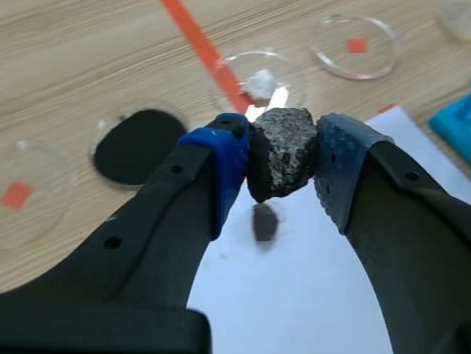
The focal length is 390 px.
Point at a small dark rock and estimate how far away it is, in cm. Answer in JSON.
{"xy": [264, 224], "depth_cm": 28.0}
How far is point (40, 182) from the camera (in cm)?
31.5
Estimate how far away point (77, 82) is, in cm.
37.6
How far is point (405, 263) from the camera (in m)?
0.096
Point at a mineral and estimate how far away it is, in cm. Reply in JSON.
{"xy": [283, 143], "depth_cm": 13.7}
